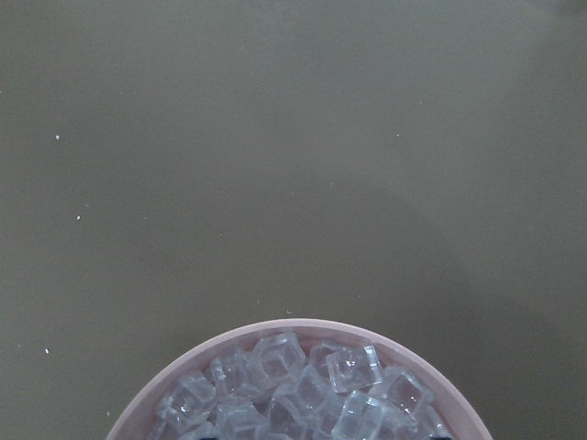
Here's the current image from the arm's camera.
What's the camera depth reading for the point at column 245, row 346?
Answer:
0.217 m.
Which object has the greater depth, the point at column 469, row 111 or the point at column 192, row 387?
Answer:
The point at column 469, row 111.
What's the as-the-crow-flies distance from the point at column 325, row 86 to the point at column 516, row 253?
Answer:
0.187 m.
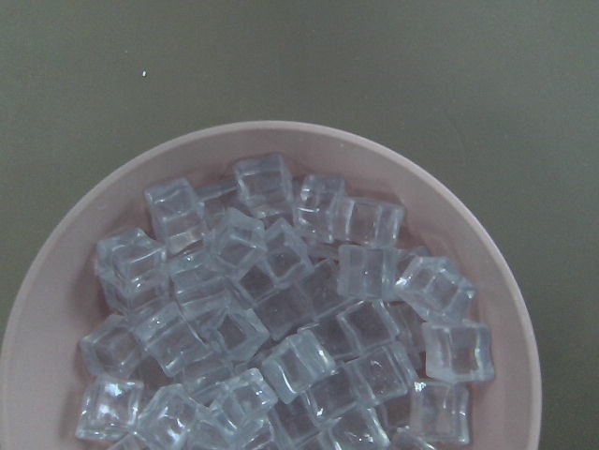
What's the camera depth reading for the point at column 214, row 23?
Answer:
0.282 m.
Which object has the greater depth, the point at column 206, row 119 or the point at column 379, row 406?
Answer:
The point at column 206, row 119.
What's the as-the-crow-flies distance from the point at column 107, row 294 to the point at column 206, row 119?
Answer:
0.129 m.
